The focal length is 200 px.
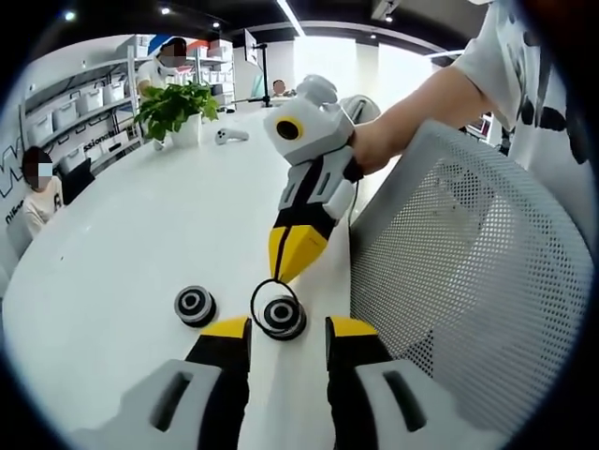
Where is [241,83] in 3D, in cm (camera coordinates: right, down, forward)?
(-135.9, -350.9, 374.2)

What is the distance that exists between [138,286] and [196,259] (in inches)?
3.69

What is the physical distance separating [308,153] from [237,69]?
206.56 inches

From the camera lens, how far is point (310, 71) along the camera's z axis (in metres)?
3.787

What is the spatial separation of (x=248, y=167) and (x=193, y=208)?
18.6 centimetres

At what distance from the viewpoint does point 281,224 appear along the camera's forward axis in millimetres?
181

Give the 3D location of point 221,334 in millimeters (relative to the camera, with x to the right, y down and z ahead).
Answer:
(-38, 53, 85)

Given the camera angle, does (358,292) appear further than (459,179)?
Yes

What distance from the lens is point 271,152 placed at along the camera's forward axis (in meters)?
0.537

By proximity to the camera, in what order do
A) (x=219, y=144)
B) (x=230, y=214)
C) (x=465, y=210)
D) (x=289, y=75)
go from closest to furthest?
1. (x=465, y=210)
2. (x=230, y=214)
3. (x=219, y=144)
4. (x=289, y=75)

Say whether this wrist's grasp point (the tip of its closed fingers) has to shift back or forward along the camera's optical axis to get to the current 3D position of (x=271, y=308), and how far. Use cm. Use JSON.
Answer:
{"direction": "forward", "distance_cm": 5.1}

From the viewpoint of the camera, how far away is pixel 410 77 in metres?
3.074

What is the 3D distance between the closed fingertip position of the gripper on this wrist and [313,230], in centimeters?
6.8

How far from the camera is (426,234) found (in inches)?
6.65

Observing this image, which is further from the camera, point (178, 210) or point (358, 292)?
point (178, 210)

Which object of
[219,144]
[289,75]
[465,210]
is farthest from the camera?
[289,75]

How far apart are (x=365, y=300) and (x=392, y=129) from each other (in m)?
0.209

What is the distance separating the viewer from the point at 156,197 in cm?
36.4

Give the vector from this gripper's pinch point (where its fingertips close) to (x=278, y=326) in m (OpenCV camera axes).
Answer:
(-0.019, 0.025, 0.040)

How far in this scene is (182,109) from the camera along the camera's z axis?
53.6cm

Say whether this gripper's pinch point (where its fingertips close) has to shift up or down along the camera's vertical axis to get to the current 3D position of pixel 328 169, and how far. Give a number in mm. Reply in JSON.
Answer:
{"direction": "up", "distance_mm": 112}

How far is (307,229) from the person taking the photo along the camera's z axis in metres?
0.149

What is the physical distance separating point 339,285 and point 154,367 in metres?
0.220

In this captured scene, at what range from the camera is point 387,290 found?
18.8 centimetres

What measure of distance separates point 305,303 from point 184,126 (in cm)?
78.1

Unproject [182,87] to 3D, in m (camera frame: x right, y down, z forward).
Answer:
(-0.446, -0.546, 0.526)
